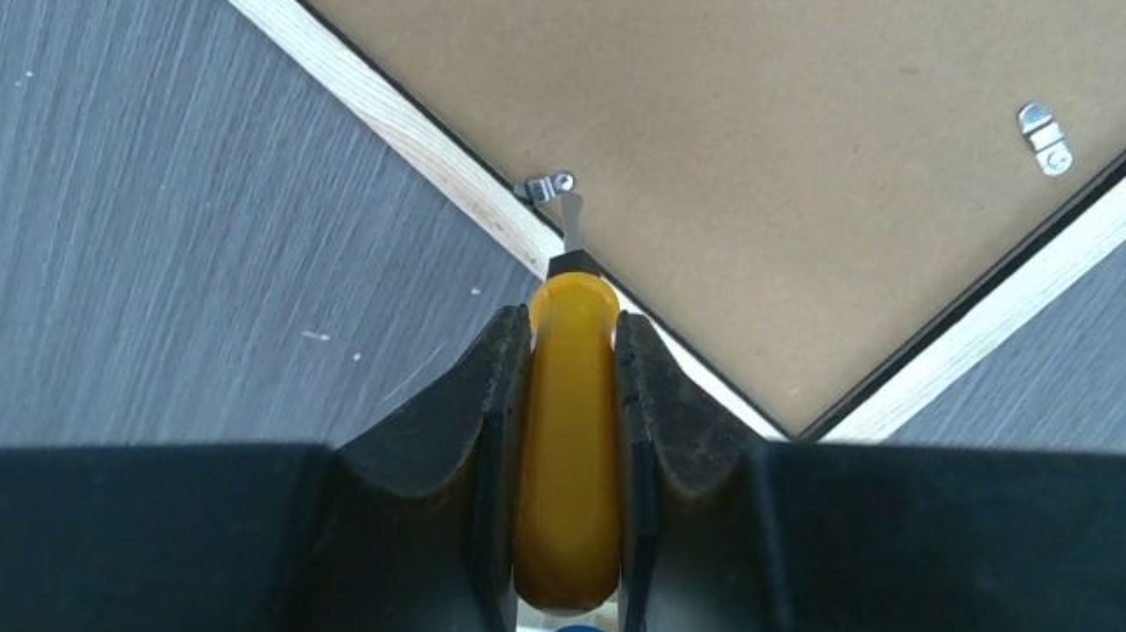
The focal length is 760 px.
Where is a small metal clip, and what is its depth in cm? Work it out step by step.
Position in the image: (1041, 130)
Endpoints: (1028, 105), (1063, 172)
Apparent size = √((1063 - 1028)² + (172 - 105)²) = 76 px
Actual size ≈ 2.3 cm
Depth = focal length × actual size / apparent size = 760 × 2.3 / 76 = 23.0 cm
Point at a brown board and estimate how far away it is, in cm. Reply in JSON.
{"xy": [737, 13], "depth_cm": 22.9}
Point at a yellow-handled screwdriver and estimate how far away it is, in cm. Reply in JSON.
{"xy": [568, 505], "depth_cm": 9.9}
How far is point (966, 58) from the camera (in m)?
0.222
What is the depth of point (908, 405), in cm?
24.1
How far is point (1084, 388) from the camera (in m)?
0.249
